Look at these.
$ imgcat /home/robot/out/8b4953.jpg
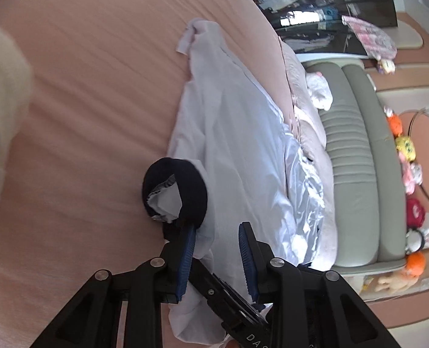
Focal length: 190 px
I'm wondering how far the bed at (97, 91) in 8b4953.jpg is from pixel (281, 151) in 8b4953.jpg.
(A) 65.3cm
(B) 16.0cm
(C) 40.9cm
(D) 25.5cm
(C)
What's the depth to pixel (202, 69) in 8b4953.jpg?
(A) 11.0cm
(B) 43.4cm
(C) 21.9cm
(C)
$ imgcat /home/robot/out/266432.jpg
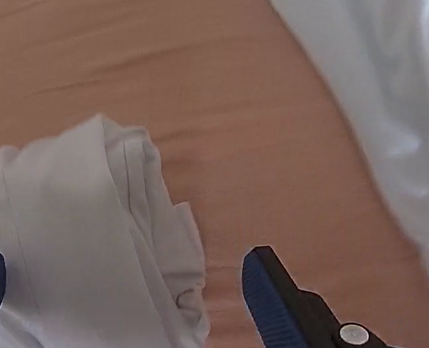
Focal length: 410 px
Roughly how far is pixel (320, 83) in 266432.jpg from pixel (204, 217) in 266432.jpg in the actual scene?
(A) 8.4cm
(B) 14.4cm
(A)
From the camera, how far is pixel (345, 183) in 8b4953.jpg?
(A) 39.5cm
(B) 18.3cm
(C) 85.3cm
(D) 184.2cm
(C)
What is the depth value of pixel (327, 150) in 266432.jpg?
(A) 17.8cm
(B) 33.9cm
(A)
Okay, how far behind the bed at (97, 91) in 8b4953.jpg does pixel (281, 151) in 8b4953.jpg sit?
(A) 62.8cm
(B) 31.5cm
(B)
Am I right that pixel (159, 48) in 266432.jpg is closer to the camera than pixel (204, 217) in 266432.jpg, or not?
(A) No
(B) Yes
(A)
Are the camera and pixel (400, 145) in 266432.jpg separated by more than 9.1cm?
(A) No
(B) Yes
(B)
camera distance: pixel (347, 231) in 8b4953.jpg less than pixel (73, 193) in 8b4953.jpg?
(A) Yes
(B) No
(B)
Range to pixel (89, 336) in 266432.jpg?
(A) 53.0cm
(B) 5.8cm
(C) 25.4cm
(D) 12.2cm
(D)
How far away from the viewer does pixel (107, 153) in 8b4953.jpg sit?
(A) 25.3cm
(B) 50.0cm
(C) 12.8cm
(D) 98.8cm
(C)
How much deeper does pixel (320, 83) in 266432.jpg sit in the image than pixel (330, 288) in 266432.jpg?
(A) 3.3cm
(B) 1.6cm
(A)
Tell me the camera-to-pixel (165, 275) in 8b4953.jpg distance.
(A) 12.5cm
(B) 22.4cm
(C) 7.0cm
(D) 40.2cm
(C)
